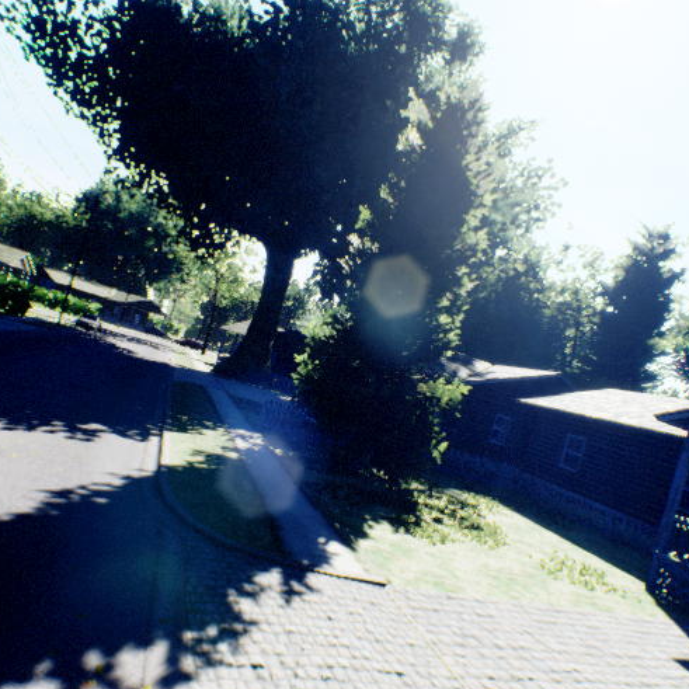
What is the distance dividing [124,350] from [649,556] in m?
35.6

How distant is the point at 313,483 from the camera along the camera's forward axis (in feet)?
40.0

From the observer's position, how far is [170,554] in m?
5.94

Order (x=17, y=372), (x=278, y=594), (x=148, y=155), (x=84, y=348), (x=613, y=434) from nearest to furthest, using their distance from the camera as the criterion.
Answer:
(x=278, y=594) < (x=17, y=372) < (x=613, y=434) < (x=84, y=348) < (x=148, y=155)

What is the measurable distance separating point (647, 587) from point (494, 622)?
7342mm

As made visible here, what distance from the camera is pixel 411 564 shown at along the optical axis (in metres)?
8.31

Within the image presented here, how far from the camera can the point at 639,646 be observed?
7702mm

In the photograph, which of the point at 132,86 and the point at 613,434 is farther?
the point at 132,86

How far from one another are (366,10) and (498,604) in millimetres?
47626

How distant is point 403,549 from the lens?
9.07 metres

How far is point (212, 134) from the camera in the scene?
32.0 metres

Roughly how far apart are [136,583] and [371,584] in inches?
139

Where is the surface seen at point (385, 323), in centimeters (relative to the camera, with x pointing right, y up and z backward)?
(138, 67, -1531)

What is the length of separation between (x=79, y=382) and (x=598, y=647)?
17178 mm

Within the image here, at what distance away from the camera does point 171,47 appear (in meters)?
30.0

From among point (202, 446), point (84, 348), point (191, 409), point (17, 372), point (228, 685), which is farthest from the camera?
point (84, 348)

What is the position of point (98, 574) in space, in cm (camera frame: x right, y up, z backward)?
(-284, -267, -501)

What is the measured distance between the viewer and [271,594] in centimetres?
566

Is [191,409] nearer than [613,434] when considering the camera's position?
Yes

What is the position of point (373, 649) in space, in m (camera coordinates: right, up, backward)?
(0.35, -3.61, -5.13)

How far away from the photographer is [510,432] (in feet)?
80.9

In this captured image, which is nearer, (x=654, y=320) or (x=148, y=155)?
(x=148, y=155)

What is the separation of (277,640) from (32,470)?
5350 millimetres
